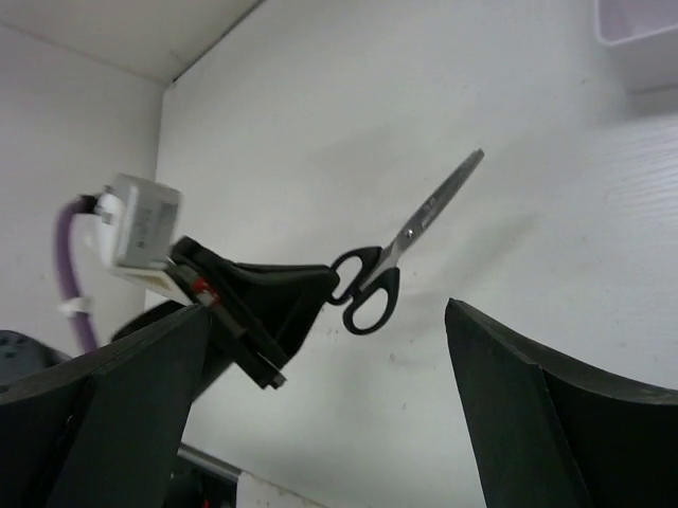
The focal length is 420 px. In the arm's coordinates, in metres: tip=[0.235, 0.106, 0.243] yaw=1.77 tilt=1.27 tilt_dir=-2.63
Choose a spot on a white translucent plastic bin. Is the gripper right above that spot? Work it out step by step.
White translucent plastic bin: pixel (620, 23)
Where the gripper would land: (555, 338)
Offset right in the picture ≈ 0.083 m
Offset up in the picture ≈ 0.189 m
Picture right, in the arm's axes = (cos(yaw), sin(yaw)) = (cos(1.77), sin(1.77)) = (-0.198, 0.980)
Picture up, in the arm's axes = (-sin(yaw), cos(yaw)) = (-0.980, -0.198)
Move = offset right · picture right + offset up · picture up = 0.083 · (-0.198, 0.980) + 0.189 · (-0.980, -0.198) = (-0.202, 0.044) m
Goal = tip + move = (0.235, 0.106) + (-0.202, 0.044) = (0.033, 0.150) m
Distance to move = √((-0.202)² + 0.044²) = 0.207 m
Lined up (within 0.02 m)? 0.207 ≥ 0.02, so no
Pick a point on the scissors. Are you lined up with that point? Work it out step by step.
Scissors: pixel (379, 272)
Where the gripper would land: (555, 338)
Offset right in the picture ≈ -0.085 m
Offset up in the picture ≈ 0.050 m
Picture right, in the arm's axes = (cos(yaw), sin(yaw)) = (cos(1.77), sin(1.77)) = (-0.198, 0.980)
Picture up, in the arm's axes = (-sin(yaw), cos(yaw)) = (-0.980, -0.198)
Move = offset right · picture right + offset up · picture up = -0.085 · (-0.198, 0.980) + 0.050 · (-0.980, -0.198) = (-0.032, -0.093) m
Goal = tip + move = (0.235, 0.106) + (-0.032, -0.093) = (0.203, 0.013) m
Distance to move = √((-0.032)² + (-0.093)²) = 0.098 m
Lined up (within 0.02 m)? 0.098 ≥ 0.02, so no
